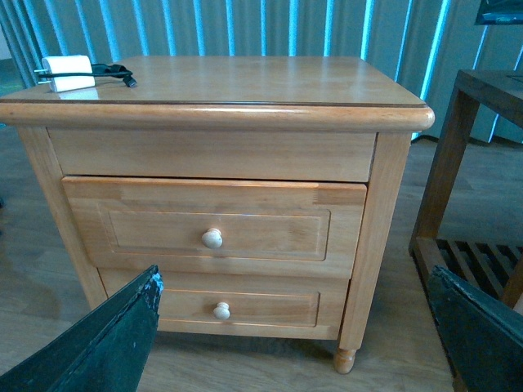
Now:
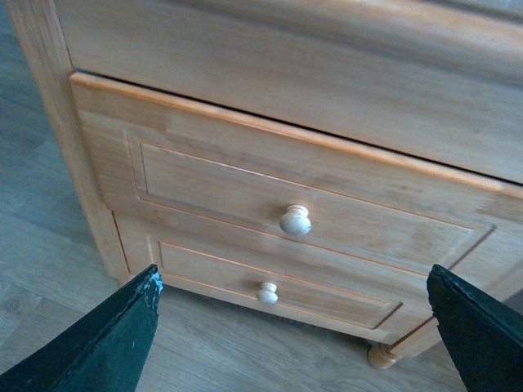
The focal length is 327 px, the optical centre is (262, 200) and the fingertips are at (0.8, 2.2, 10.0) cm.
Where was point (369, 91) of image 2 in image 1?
[222, 149]
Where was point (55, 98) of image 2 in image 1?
[53, 195]
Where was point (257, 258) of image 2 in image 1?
[206, 281]
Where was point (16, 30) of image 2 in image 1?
[31, 160]
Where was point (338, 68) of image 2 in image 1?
[202, 142]
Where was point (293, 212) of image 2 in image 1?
[209, 232]
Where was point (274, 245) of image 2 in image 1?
[210, 265]
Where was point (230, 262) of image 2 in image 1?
[189, 291]
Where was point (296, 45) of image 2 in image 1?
[178, 136]
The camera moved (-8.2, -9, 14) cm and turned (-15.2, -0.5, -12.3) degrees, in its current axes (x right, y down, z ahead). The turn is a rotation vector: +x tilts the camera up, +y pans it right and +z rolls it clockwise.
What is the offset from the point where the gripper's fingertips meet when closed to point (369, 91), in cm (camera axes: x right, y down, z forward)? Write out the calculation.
Same point in image 1: (222, 149)
Lens distortion: small
Corrected for the turn = (222, 149) rotated by (15.2, 0.5, 12.3) degrees = (244, 47)
Parallax in x = 244 − 369 = -125 px
Pixels from centre = 244 − 262 = -18 px
Depth = (focal length × move right − pixels from centre × move ahead) / parallax = (327 × (-8.2) − (-18) × 14) / (-125) = (-2681.4 − (-252)) / (-125) = -2429.4 / (-125) = 19.4 cm
Right of the camera = (x − centre x) × depth / focal length = (369 − 262) × 19.4 / 327 = 6.3 cm
Down from the camera = (y − centre y) × depth / focal length = (91 − 200) × 19.4 / 327 = -6.5 cm
Offset = (right, down, depth) − fingertips = (6.3, -6.5, 19.4) − (0.8, 2.2, 10.0) = (5.5, -8.7, 9.4) cm
Between the fingers? no
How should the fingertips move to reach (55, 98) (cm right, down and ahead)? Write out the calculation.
Same point in image 1: (53, 195)
Lens distortion: small
Corrected for the turn = (53, 195) rotated by (15.2, 0.5, 12.3) degrees = (60, 59)
Parallax in y = 59 − 98 = -39 px
Pixels from centre = 59 − 200 = -141 px
Depth = (focal length × move down − pixels from centre × move ahead) / parallax = (327 × (-9) − (-141) × 14) / (-39) = (-2943 − (-1974)) / (-39) = -969 / (-39) = 24.8 cm
Right of the camera ≈ -15.9 cm
Down from the camera ≈ -7.9 cm
Offset = (right, down, depth) − fingertips = (-15.9, -7.9, 24.8) − (0.8, 2.2, 10.0) = (-16.7, -10.1, 14.8) cm
Between the fingers? no
